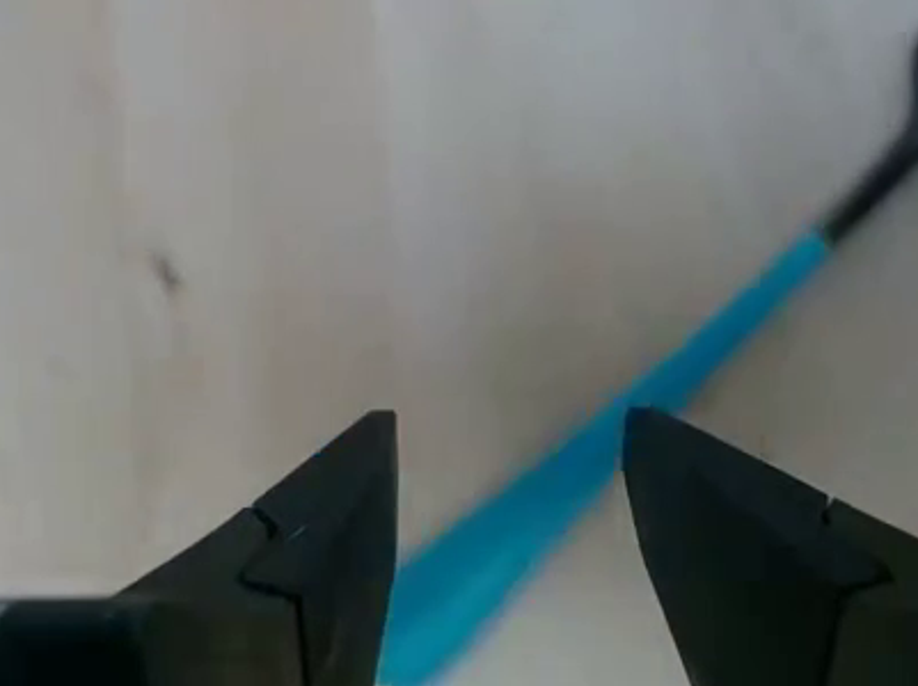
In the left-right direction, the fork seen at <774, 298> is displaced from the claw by 1.6 in right.
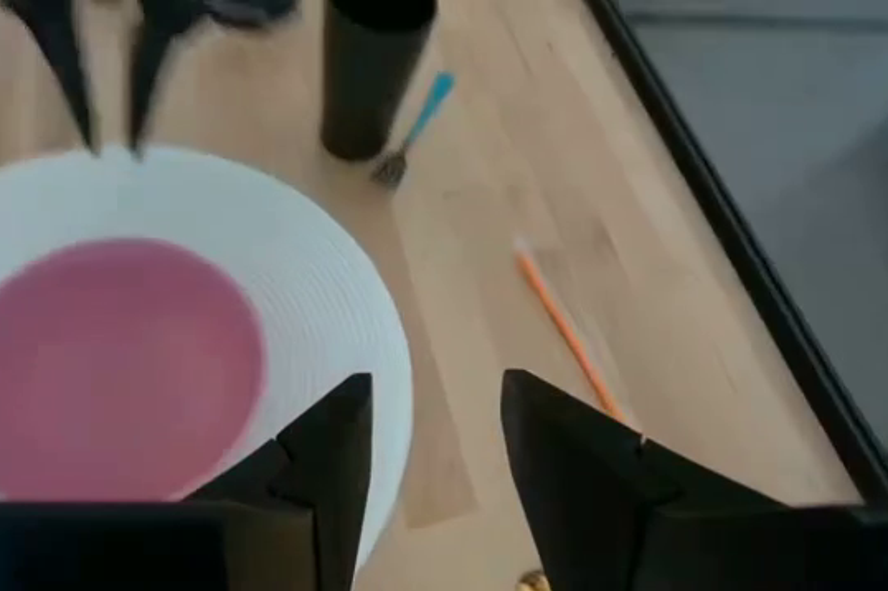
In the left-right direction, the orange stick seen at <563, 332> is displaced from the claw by 5.0 in right.
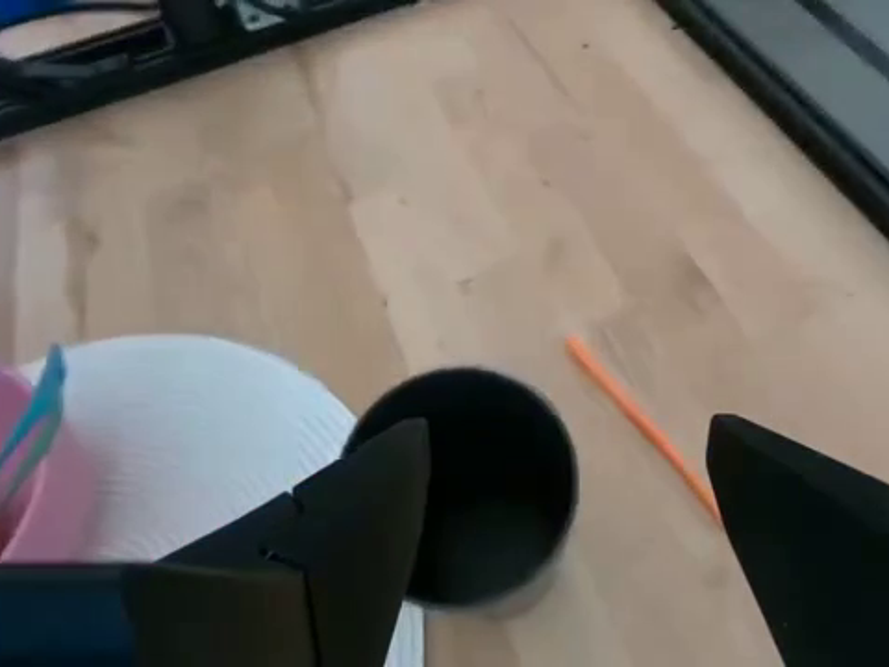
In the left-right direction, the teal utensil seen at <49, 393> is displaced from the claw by 8.4 in left.
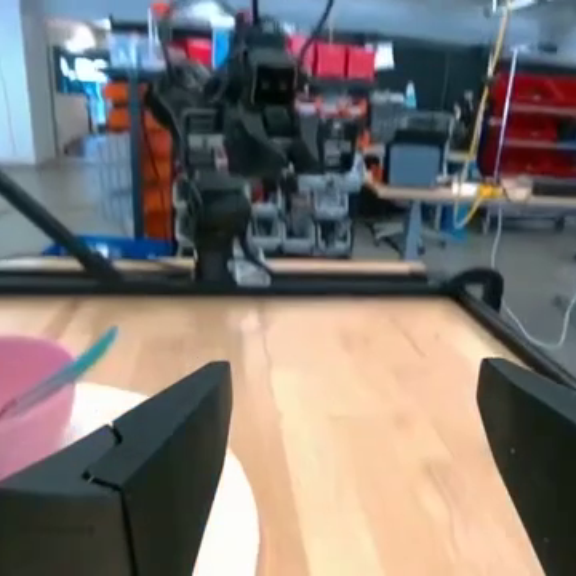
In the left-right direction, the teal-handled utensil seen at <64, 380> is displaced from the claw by 7.2 in left.
